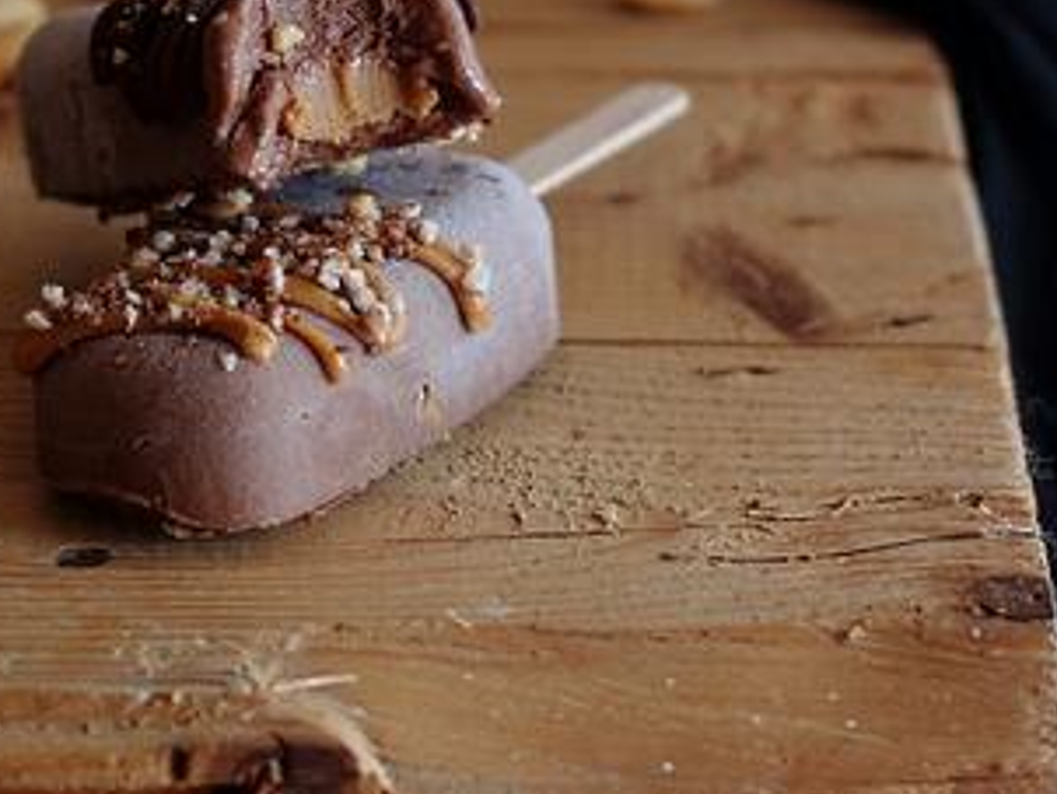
sensor-to-wooden popsicle stick at pixel (x=600, y=134) distance: 870 millimeters
